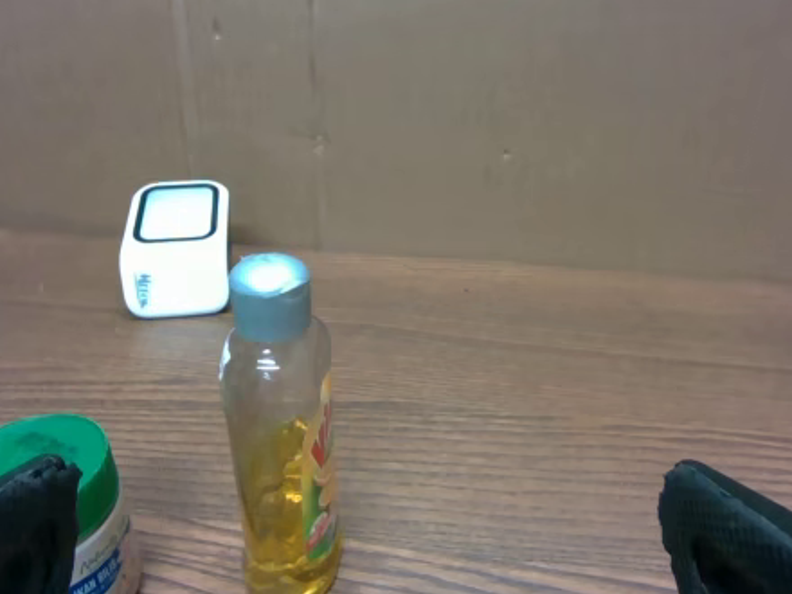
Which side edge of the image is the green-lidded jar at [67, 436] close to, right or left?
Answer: left
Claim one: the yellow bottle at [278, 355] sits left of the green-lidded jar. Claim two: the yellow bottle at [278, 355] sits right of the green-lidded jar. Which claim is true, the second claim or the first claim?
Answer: the second claim
